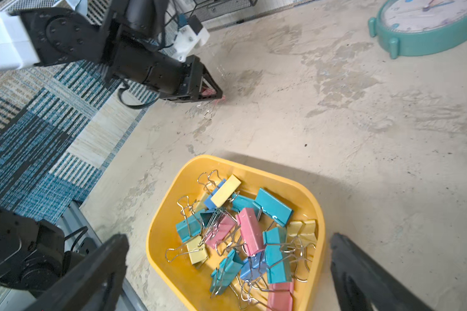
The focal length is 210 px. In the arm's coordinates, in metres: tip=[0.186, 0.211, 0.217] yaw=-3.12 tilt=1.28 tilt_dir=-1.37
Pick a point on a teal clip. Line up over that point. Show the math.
Teal clip: pixel (277, 210)
Where the gripper would land: (329, 307)
Gap right in the image ≈ -0.033 m
Gap up in the image ≈ 0.097 m
Image right, in the arm's axes = (cos(yaw), sin(yaw)) = (cos(-3.12), sin(-3.12)) = (-1.000, -0.022)
Image up, in the arm's axes = (-sin(yaw), cos(yaw)) = (0.022, -1.000)
Move = gap right × image right + gap up × image up = -0.033 × (-1.000, -0.022) + 0.097 × (0.022, -1.000) = (0.035, -0.096) m
Goal = tip + move = (0.186, 0.211) + (0.035, -0.096) = (0.221, 0.115) m
Distance to move = √(0.035² + (-0.096)²) = 0.102 m
Lined up before moving (within 0.02 m)? 0.102 ≥ 0.02, so no
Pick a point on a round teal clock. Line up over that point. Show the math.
Round teal clock: pixel (430, 18)
Where the gripper would land: (329, 307)
Gap right in the image ≈ 0.245 m
Gap up in the image ≈ 0.297 m
Image right, in the arm's axes = (cos(yaw), sin(yaw)) = (cos(-3.12), sin(-3.12)) = (-1.000, -0.022)
Image up, in the arm's axes = (-sin(yaw), cos(yaw)) = (0.022, -1.000)
Move = gap right × image right + gap up × image up = 0.245 × (-1.000, -0.022) + 0.297 × (0.022, -1.000) = (-0.238, -0.302) m
Goal = tip + move = (0.186, 0.211) + (-0.238, -0.302) = (-0.052, -0.091) m
Distance to move = √((-0.238)² + (-0.302)²) = 0.385 m
Lined up before moving (within 0.02 m)? 0.385 ≥ 0.02, so no
